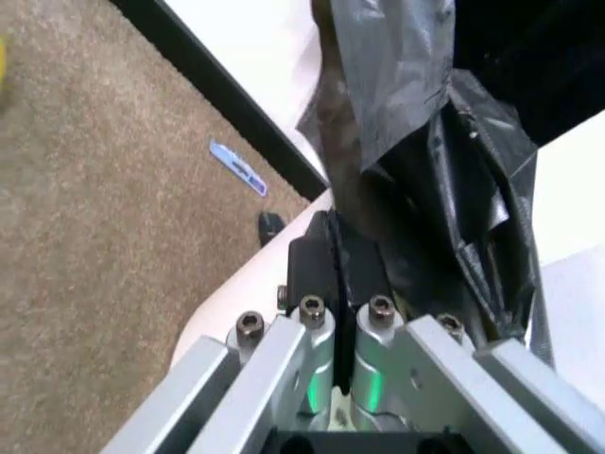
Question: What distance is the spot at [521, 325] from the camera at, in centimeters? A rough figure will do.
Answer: 15 centimeters

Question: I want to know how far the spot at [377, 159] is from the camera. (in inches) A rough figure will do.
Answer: 5 inches

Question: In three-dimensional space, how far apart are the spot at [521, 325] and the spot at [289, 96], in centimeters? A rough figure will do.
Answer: 39 centimeters

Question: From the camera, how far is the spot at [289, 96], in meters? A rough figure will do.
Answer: 0.47 meters

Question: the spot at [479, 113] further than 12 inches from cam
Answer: no

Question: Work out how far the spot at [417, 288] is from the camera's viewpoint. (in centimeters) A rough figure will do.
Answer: 14 centimeters

